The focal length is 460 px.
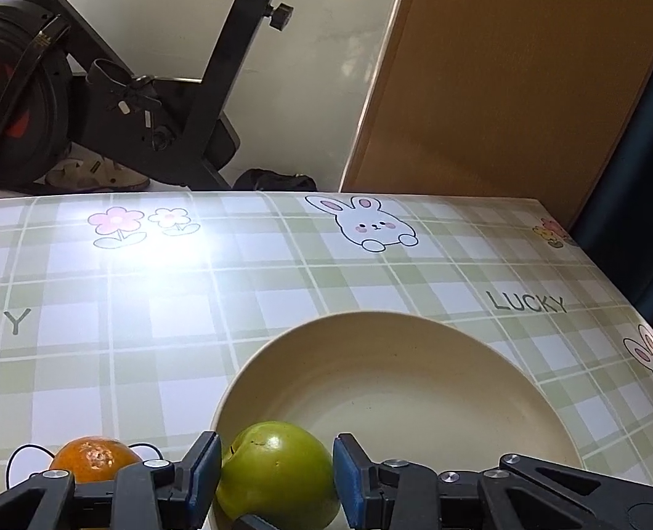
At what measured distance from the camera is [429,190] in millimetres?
586

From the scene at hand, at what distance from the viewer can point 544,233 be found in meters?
0.478

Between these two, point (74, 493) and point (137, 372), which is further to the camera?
point (137, 372)

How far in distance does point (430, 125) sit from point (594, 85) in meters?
0.218

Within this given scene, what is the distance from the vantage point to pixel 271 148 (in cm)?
124.6

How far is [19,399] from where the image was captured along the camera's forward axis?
180 mm

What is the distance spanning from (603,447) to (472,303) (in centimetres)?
14.4

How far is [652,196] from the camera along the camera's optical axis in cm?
47.2

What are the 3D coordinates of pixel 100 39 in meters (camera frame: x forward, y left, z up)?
(0.797, 0.448, 0.492)

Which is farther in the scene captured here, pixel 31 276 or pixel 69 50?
pixel 69 50

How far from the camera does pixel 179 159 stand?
37.21 inches

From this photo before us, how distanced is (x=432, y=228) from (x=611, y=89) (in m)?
0.323

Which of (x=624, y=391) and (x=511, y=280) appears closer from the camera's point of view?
(x=624, y=391)

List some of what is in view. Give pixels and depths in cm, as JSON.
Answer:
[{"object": "exercise bike", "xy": [111, 79], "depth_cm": 65.5}, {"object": "green plaid cloth", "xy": [37, 362], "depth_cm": 19.9}, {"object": "green apple", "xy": [278, 476], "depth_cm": 13.4}, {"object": "wooden panel", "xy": [530, 53], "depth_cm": 45.6}, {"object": "cream bowl", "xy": [437, 362], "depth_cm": 25.3}]

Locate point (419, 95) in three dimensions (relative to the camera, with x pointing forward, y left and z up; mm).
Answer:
(515, -112, 202)

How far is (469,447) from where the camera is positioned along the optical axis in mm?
225

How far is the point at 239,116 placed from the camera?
47.10 inches

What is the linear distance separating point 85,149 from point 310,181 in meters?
0.612
